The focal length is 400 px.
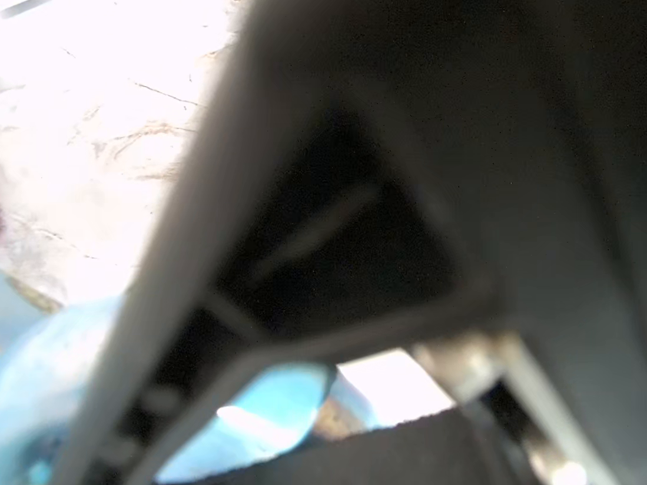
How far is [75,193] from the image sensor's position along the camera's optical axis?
0.32 meters

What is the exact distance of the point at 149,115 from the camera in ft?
1.12

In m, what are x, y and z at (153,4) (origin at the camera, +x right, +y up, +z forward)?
(-0.145, 0.198, 0.384)

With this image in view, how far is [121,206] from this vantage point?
1.033 ft

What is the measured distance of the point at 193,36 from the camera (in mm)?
372

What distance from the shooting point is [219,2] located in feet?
1.27

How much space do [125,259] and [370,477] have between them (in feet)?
0.93

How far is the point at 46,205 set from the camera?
1.035 ft

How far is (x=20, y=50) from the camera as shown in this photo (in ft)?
1.19

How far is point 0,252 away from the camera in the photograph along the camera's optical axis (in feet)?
1.00

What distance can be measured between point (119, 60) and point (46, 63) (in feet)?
0.17

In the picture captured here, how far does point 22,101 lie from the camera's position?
345 mm

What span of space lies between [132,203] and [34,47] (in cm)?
15.8

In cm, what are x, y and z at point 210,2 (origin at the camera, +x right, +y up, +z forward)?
(-9.9, 20.7, 38.8)

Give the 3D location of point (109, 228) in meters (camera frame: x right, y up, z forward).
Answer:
(-0.143, 0.009, 0.309)
